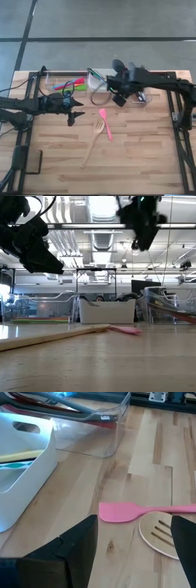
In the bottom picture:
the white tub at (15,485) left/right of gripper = Left
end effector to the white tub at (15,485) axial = 13 cm
